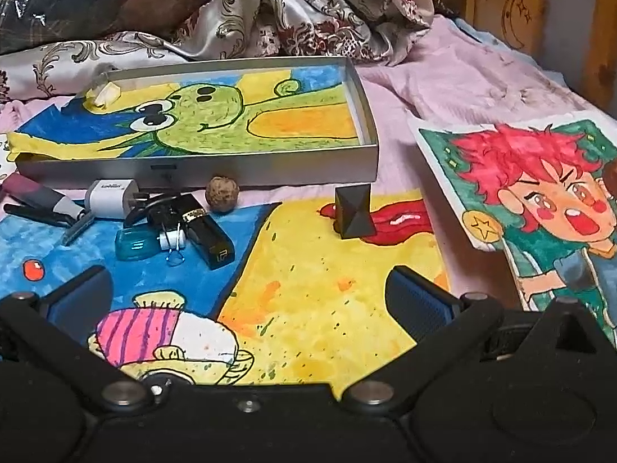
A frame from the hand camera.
Going sideways from the right border of the picture to the nut at pixel (223, 193), would the path cross the dark block at pixel (353, 211)'s horizontal position?
Answer:
yes
If the nut at pixel (223, 193) stays put and the dark block at pixel (353, 211) is nudged sideways toward it, is the dark block at pixel (353, 211) nudged right or left?
Answer:
left
